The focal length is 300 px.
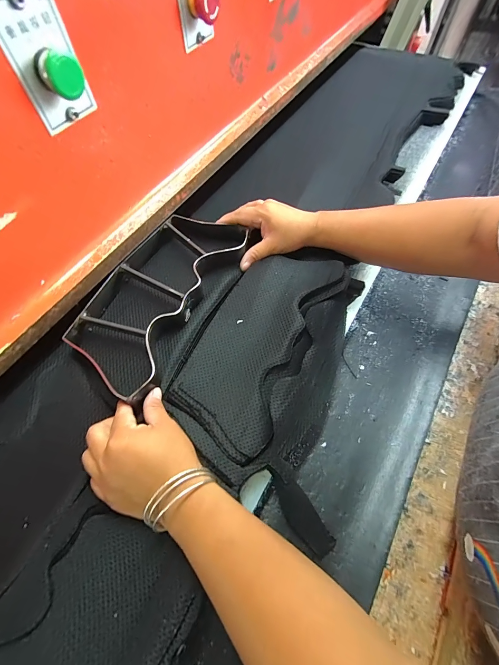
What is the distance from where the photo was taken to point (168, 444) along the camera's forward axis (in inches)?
11.03

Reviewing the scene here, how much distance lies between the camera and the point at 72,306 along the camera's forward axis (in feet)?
1.19

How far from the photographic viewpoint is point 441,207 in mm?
365

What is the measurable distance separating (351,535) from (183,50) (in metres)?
0.60

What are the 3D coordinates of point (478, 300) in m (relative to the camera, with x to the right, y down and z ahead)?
(0.354, -0.050, 0.462)

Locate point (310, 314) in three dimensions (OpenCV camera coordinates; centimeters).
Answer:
(7.9, -2.3, 38.4)

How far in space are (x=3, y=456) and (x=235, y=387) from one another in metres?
0.25

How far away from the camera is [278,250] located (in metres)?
0.42

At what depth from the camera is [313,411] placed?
35.3 centimetres

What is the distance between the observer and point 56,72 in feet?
0.81

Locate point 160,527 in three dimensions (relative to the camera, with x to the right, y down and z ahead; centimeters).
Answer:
(-7.9, 17.4, 26.6)

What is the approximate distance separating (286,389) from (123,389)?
0.19 m

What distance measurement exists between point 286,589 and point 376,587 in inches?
5.50

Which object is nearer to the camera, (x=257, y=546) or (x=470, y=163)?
(x=257, y=546)

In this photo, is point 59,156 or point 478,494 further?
point 59,156

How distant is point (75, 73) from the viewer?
25.6cm

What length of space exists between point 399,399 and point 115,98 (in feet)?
1.61

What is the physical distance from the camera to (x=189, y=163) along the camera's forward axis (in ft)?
1.49

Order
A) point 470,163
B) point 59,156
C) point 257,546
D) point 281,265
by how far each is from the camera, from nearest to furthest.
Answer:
point 257,546
point 59,156
point 281,265
point 470,163

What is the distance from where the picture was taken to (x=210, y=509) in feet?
0.81

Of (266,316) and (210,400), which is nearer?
(210,400)

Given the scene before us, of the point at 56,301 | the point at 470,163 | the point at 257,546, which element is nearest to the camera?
the point at 257,546

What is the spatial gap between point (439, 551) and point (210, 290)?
396mm
